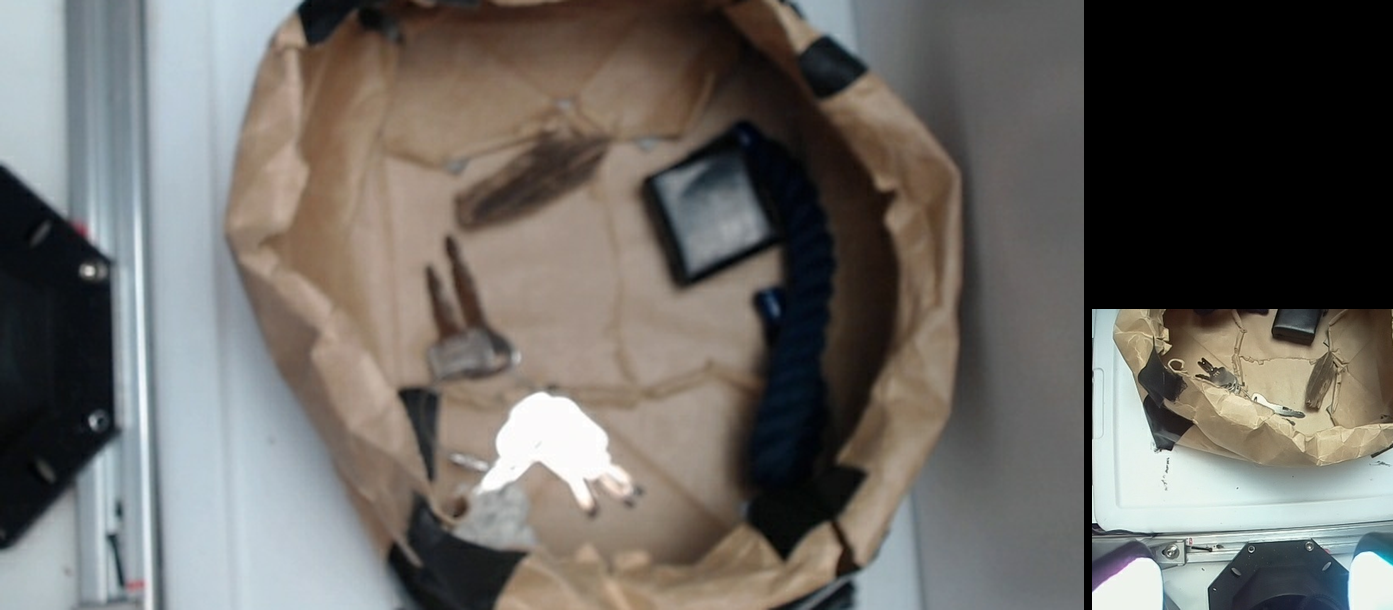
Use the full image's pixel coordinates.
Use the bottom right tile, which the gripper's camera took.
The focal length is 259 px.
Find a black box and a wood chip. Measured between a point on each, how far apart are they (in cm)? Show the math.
Black box: pixel (1298, 319), depth ≈ 27.0 cm
Wood chip: pixel (1320, 383), depth ≈ 28.3 cm
Difference in the image plane ≈ 7.1 cm
Depth difference = 28.3 − 27.0 = 1.3 cm
Straight-line distance = √(difference in the image plane² + depth difference²) = √(7.1² + 1.3²) = 7.2 cm
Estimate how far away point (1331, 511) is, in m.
0.28
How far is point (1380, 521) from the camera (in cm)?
28.2
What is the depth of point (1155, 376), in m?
0.18
